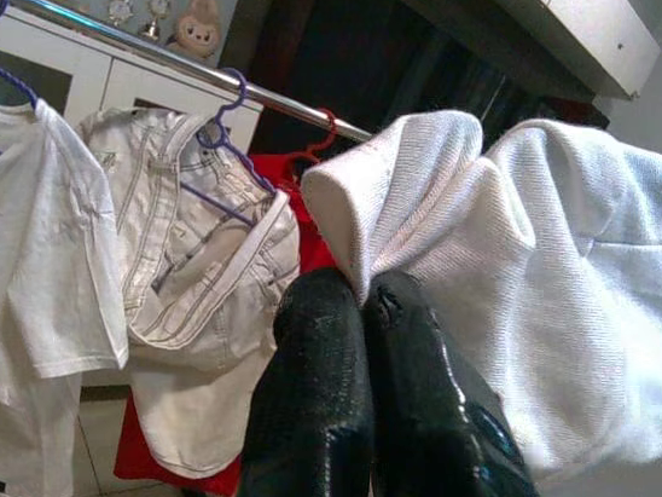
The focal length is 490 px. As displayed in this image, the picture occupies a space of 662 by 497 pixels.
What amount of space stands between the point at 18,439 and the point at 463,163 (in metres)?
0.67

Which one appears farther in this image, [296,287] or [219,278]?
[219,278]

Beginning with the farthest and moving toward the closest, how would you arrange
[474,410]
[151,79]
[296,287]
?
1. [151,79]
2. [296,287]
3. [474,410]

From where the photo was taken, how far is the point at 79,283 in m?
0.51

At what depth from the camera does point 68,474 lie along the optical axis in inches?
24.96

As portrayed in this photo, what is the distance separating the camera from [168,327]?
0.61 m

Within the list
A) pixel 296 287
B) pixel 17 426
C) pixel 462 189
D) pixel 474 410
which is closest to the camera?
pixel 474 410

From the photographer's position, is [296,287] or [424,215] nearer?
[296,287]

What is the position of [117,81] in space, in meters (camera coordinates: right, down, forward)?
(-0.432, -0.338, 0.980)

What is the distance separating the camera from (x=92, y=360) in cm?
52.3

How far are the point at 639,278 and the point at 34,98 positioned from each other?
54.2 centimetres

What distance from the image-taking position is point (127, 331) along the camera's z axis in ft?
1.86

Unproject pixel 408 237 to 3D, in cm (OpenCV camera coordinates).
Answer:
(1.7, -0.2, 10.6)

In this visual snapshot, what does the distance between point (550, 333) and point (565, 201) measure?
35mm

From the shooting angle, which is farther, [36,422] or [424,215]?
[36,422]

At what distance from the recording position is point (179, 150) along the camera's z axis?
62.2 centimetres

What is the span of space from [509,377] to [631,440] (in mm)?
39

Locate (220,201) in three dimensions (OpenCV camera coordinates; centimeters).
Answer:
(-15.5, -6.5, 68.6)

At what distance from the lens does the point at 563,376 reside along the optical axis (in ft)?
0.37

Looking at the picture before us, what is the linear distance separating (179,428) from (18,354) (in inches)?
11.91

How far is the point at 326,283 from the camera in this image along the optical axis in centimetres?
8.2

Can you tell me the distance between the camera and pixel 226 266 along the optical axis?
2.073ft

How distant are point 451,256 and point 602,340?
0.04 meters
